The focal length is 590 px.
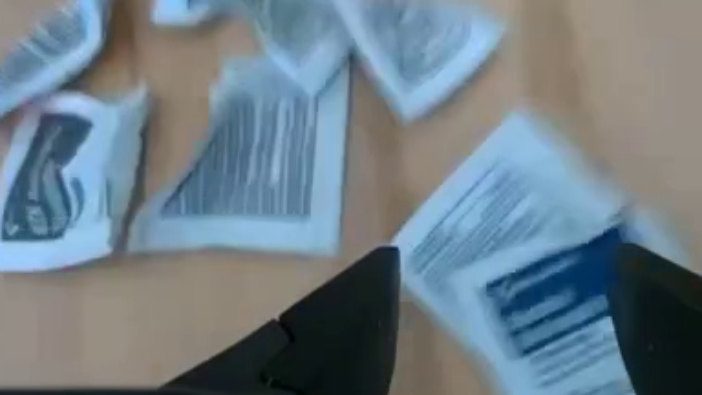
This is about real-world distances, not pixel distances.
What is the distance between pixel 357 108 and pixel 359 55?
1.4cm

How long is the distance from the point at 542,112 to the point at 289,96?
6.5cm

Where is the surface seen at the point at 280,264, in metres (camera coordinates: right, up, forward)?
(-0.017, -0.017, 0.158)

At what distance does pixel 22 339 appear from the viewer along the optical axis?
17.7cm

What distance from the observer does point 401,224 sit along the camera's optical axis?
150 mm

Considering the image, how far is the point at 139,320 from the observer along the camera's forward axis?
16.7 centimetres

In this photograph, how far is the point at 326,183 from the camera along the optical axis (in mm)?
155

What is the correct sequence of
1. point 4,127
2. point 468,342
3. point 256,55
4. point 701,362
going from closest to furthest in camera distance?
point 701,362, point 468,342, point 256,55, point 4,127

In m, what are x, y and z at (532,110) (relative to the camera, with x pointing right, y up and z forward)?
(0.045, 0.022, 0.143)

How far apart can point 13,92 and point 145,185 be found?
0.046 meters

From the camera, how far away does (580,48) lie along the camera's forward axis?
0.141m

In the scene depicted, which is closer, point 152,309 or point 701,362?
point 701,362

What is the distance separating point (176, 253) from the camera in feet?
0.547

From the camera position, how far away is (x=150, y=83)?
0.174m

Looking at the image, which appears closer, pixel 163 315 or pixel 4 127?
pixel 163 315

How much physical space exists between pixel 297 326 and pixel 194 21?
0.120 m

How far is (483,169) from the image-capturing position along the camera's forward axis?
14.4 centimetres

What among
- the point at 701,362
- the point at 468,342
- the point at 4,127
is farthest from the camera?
the point at 4,127

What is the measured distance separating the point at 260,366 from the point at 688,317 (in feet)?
0.174

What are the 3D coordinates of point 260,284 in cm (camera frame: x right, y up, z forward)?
(-2.2, -2.2, 15.9)

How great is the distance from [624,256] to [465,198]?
5.4 cm

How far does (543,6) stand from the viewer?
0.145 meters
